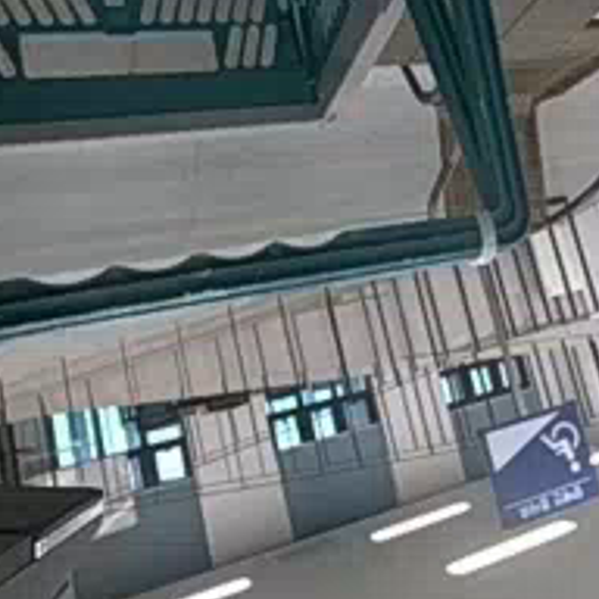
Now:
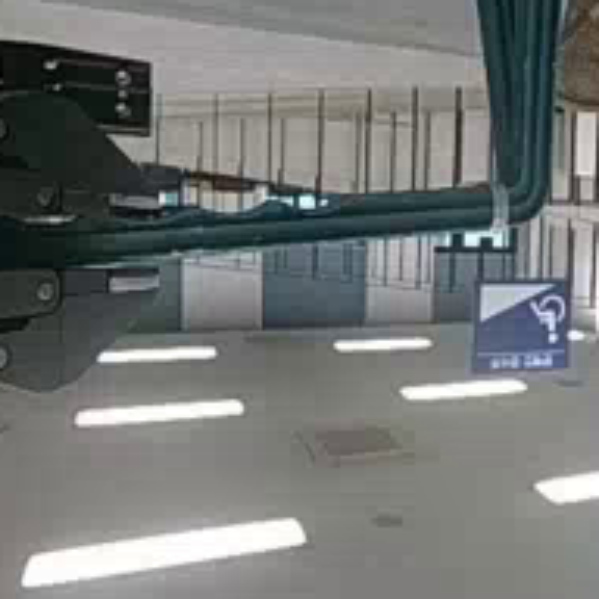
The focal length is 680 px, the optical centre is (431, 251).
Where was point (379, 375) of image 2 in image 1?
[421, 558]
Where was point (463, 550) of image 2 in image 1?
out of view
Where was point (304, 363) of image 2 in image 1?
[341, 566]
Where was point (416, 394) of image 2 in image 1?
[465, 566]
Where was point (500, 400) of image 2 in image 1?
[554, 547]
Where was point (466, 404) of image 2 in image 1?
[517, 563]
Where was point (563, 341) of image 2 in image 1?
[586, 467]
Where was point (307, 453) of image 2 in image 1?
out of view
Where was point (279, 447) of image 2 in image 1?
out of view
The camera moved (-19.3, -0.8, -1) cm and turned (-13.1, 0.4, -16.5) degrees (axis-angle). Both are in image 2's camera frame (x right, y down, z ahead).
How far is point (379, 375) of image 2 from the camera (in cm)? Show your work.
In image 1: (421, 558)
Lens distortion: small
Without the rotation = (421, 558) rotated by (13.1, -0.4, 16.5) degrees = (358, 373)
Shift in x = 358 - 379 = -21 px
Pixels from centre = 358 - 431 = -73 px
Depth = (focal length * move right - pixels from centre * move ahead) / shift = (680 * (-19.3) - (-73) * (-1)) / (-21) = (-13124 - 73) / (-21) = -13197 / (-21) = 628.4 cm
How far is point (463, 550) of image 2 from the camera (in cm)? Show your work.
In image 1: out of view, so can't triangulate
Depth by eye ~ 332.7 cm
